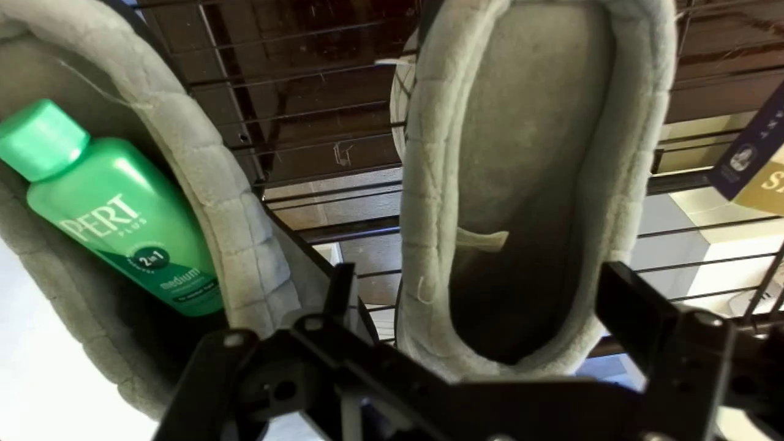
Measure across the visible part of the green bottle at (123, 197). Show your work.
True size ≈ 3.7 cm
Endpoints: (88, 247), (149, 161)
Size in pixels = √((149 - 88)² + (247 - 161)²) = 105 px
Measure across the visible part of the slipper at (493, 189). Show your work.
True size ≈ 8.8 cm
Endpoints: (403, 189), (644, 189)
Size in pixels = 644 - 403 = 241 px
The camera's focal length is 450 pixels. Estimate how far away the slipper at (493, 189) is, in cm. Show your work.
Distance from the camera = focal length · true size / size in pixels = 450 · 8.8 / 241 = 16.4 cm
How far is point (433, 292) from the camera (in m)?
0.169
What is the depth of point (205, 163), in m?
0.150
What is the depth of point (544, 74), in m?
0.156
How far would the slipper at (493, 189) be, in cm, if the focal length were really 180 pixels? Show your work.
Distance from the camera = focal length · true size / size in pixels = 180 · 8.8 / 241 = 6.6 cm
